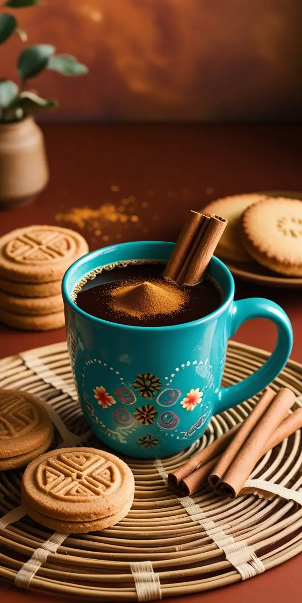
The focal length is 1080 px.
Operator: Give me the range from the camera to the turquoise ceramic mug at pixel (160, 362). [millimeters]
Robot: 546 millimeters.
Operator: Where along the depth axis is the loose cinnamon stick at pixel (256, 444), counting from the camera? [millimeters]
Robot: 579 millimeters.
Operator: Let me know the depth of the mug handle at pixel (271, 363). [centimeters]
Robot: 59 centimeters.
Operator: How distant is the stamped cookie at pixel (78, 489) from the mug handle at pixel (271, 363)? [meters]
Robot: 0.13 meters.
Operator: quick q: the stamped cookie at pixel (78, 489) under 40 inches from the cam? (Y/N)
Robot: Y.
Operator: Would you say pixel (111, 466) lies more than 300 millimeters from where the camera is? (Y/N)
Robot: Y.
